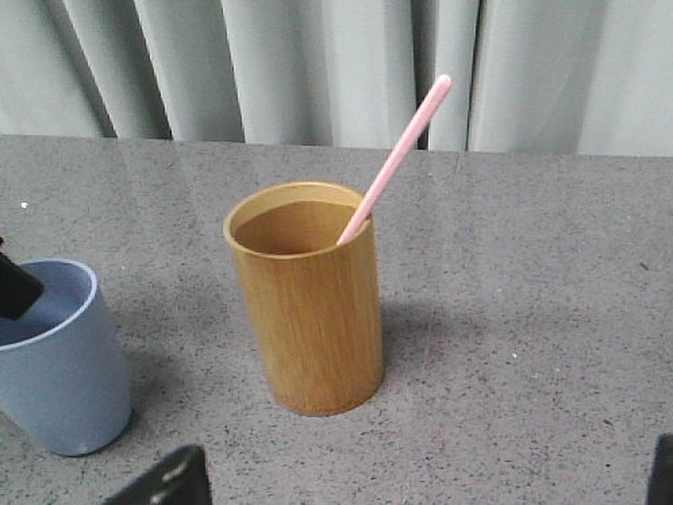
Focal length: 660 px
Quick one: lateral offset from the jaws to the blue cup @ (64, 378)?
Around 20.0 cm to the left.

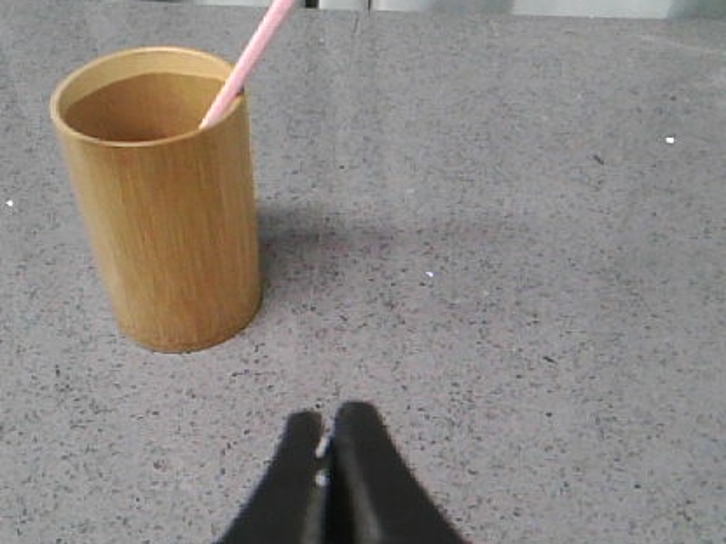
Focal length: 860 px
Quick one: lateral offset from the jaws to the bamboo cup @ (163, 183)?
Around 7.3 cm to the left.

